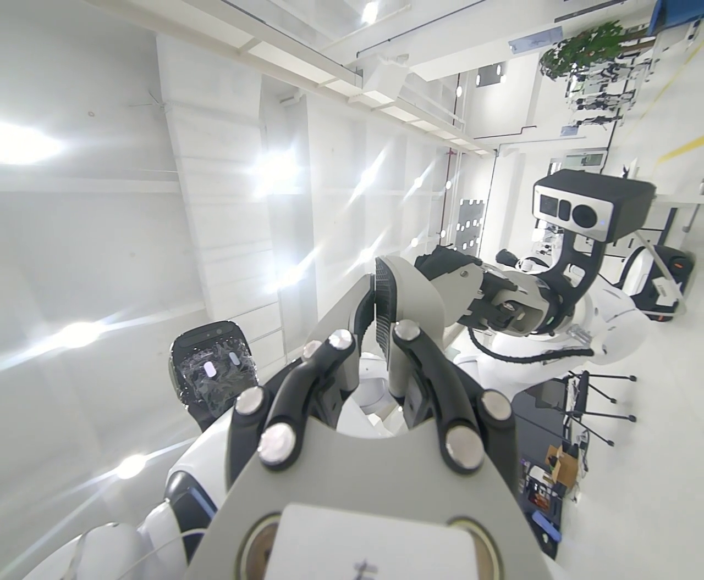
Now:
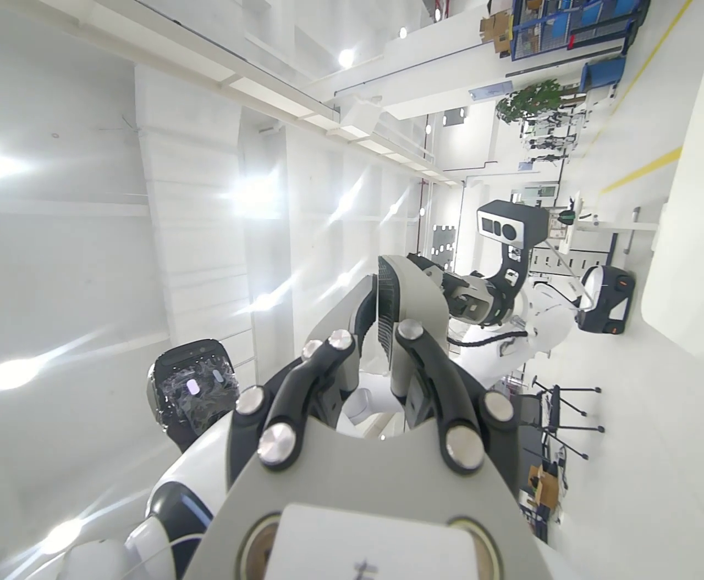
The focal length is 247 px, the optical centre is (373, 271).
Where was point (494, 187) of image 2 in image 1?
[530, 155]
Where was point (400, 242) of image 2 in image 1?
[423, 217]
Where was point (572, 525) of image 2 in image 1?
[589, 505]
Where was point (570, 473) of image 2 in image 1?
[591, 456]
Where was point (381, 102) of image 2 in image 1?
[408, 62]
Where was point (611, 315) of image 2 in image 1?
[659, 301]
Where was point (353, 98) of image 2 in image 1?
[377, 58]
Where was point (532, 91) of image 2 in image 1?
[585, 39]
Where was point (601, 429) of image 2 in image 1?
[632, 418]
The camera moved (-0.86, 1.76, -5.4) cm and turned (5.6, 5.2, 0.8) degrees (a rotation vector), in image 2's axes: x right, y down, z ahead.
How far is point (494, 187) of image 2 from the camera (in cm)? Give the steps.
In image 1: (530, 155)
Lens distortion: small
Without the rotation = (530, 155) rotated by (-5.6, -5.2, -0.8) degrees = (494, 186)
Shift in y = 186 − 187 = -1 px, too small to triangulate
Depth by eye ≈ 735.8 cm
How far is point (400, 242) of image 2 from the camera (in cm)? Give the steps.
In image 1: (423, 217)
Lens distortion: small
Without the rotation = (423, 217) rotated by (-5.6, -5.2, -0.8) degrees = (399, 242)
Shift in x = 399 − 400 = -1 px, too small to triangulate
Depth by eye ≈ 767.4 cm
